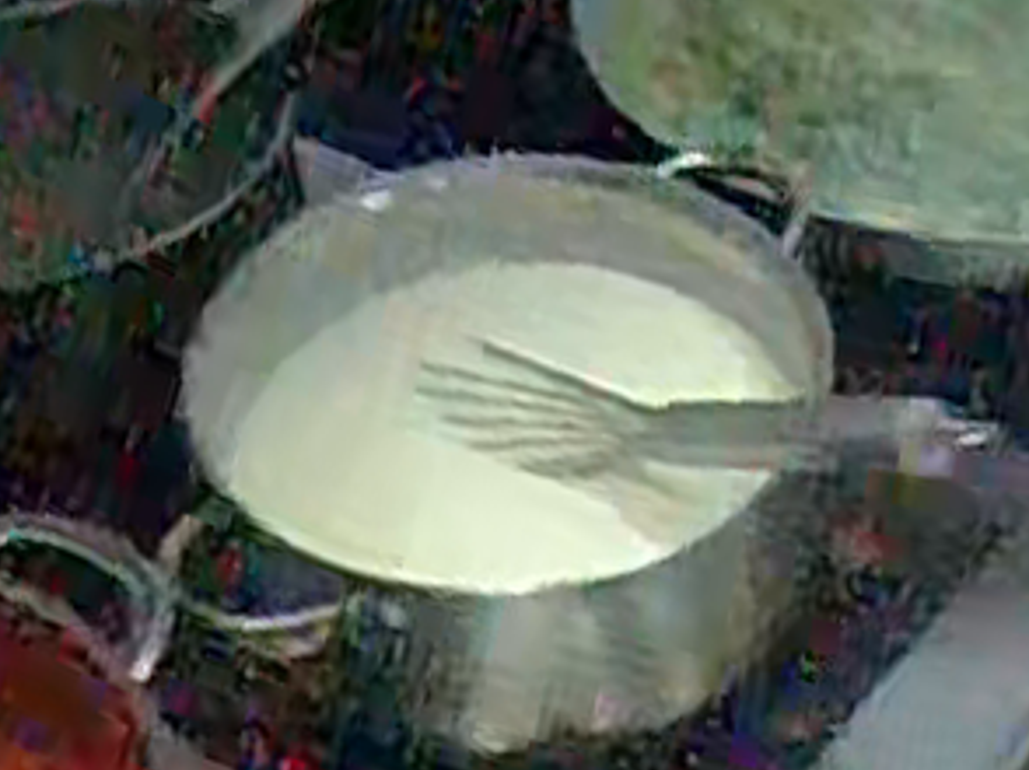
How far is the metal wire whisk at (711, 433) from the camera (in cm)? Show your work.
Opposite edges: (421, 374), (997, 448)
Real span ≈ 21.7 cm
Span in pixels = √((997 − 421)² + (448 − 374)²) = 581 px
Focal length ≈ 2280 px
Distance from the camera = focal length × real span / span in pixels = 2280 × 21.7 / 581 = 85.2 cm
